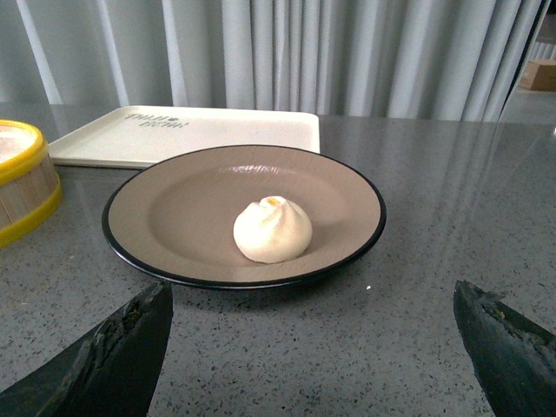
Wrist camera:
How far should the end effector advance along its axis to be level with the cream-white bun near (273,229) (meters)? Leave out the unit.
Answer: 0.124
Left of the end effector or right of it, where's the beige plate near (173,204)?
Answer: left
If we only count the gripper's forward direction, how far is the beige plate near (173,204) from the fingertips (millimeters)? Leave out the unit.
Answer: 204
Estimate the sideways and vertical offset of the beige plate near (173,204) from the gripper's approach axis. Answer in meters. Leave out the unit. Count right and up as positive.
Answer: (-0.106, -0.084)
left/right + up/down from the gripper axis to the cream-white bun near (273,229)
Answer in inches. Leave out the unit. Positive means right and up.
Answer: (-0.5, -2.3)
